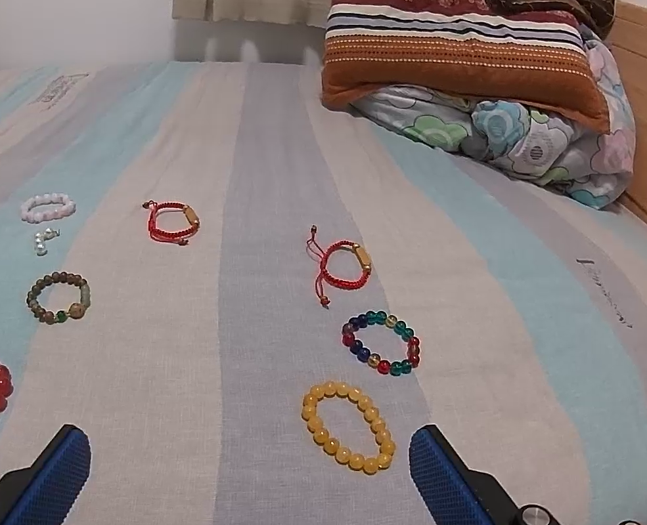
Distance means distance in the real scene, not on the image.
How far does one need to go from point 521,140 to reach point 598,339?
20.15 inches

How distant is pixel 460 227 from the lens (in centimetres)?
53.2

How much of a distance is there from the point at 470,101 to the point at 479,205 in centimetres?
34.7

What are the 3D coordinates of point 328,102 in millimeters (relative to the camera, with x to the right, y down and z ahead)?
(23, -396, 945)

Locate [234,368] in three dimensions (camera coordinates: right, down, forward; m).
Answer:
(-0.063, 0.075, 0.275)

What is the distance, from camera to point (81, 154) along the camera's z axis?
1.840 ft

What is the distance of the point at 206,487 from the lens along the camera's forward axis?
0.199 m

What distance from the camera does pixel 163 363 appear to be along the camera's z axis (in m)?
0.265

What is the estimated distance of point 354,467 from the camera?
230 millimetres

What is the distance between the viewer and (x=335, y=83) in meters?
0.909

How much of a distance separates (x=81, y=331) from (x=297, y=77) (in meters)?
1.025

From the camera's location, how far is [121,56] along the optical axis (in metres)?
1.099

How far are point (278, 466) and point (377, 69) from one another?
2.804ft

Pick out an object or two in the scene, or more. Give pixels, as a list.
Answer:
- yellow bracelet [346, 428]

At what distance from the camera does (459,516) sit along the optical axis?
0.077 m

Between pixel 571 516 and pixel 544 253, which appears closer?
pixel 571 516

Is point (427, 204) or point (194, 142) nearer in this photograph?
point (427, 204)

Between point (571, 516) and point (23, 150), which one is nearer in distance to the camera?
point (571, 516)
